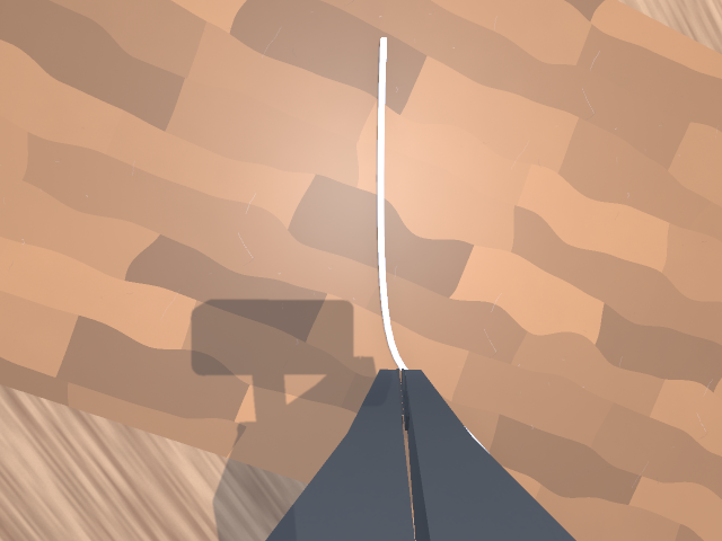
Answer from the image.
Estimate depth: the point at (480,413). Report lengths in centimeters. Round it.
23
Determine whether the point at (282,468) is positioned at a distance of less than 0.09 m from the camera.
no
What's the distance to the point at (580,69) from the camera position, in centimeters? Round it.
22
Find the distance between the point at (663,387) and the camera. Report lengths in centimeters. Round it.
24
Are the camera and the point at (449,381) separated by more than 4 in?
yes
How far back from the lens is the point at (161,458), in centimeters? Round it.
21
